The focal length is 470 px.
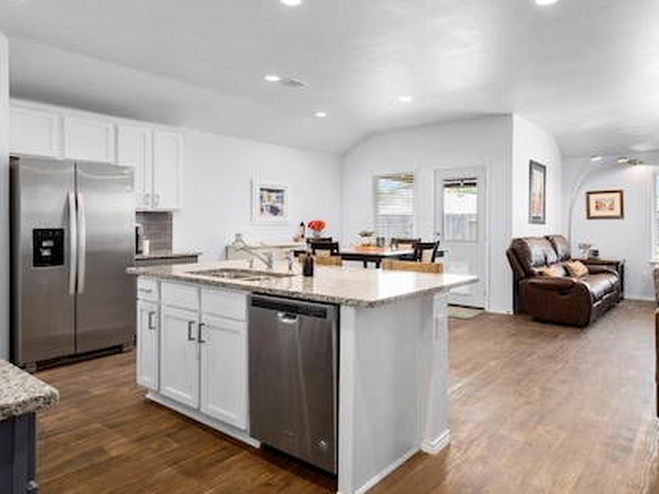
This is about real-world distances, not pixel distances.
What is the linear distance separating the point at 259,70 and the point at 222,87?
2.61ft

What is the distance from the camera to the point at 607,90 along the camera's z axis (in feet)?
15.9

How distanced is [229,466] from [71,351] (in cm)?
253

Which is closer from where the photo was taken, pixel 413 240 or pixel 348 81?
pixel 348 81

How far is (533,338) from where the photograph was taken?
192 inches

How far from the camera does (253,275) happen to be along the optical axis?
307cm

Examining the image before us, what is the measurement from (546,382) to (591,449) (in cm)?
106

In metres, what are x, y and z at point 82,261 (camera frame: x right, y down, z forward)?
(-2.14, 0.12, 4.32)

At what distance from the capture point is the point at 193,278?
9.44 feet

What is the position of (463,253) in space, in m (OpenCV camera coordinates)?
(1.91, 0.08, 6.58)

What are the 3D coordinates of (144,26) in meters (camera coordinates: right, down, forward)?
(-1.35, -1.63, 3.54)

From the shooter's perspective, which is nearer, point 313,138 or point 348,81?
point 348,81

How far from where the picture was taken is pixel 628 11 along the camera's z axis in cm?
297

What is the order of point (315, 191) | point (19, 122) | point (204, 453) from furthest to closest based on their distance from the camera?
point (315, 191) > point (19, 122) > point (204, 453)

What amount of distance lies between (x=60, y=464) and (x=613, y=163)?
26.8 feet

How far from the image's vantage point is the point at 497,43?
3.65 m

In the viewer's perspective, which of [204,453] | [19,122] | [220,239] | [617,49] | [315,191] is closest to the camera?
[204,453]

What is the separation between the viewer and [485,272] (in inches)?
251

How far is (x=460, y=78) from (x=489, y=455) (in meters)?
3.52

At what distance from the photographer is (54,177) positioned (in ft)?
13.5

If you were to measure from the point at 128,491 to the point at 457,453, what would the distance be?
1.62 meters

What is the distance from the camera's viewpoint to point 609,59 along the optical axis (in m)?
3.88

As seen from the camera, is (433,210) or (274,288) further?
(433,210)
